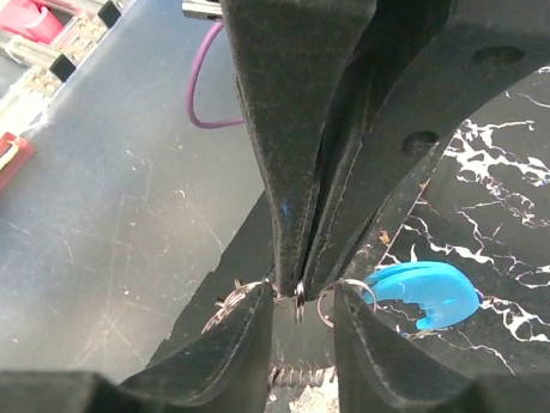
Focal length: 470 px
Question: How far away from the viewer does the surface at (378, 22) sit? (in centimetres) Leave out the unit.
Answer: 8.5

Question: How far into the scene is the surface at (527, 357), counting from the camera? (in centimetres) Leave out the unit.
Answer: 36.7

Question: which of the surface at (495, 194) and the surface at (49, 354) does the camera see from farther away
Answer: surface at (49, 354)

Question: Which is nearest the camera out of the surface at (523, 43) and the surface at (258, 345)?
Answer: surface at (523, 43)

